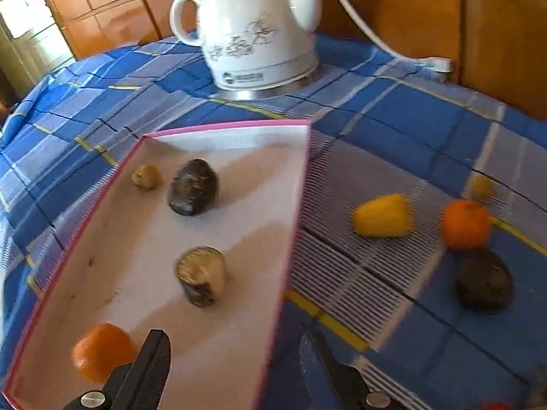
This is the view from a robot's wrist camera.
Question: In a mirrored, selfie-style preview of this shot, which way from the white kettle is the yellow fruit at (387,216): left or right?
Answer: left

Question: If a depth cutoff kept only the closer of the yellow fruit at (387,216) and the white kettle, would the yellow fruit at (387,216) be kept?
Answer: yes

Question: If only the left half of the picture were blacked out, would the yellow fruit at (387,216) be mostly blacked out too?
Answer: no

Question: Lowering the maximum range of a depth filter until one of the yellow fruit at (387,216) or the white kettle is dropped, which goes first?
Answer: the white kettle

